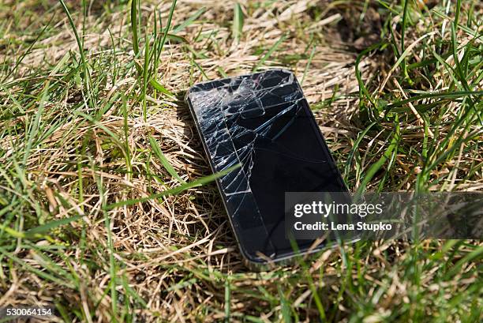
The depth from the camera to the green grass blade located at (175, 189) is thirty-seven centimetres.
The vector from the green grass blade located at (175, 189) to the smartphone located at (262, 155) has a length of six centimetres.
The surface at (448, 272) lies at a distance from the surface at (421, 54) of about sixteen centimetres.
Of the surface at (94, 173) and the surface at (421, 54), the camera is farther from the surface at (421, 54).
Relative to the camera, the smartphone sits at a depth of forty centimetres.
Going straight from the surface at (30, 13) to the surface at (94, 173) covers eighteen centimetres.
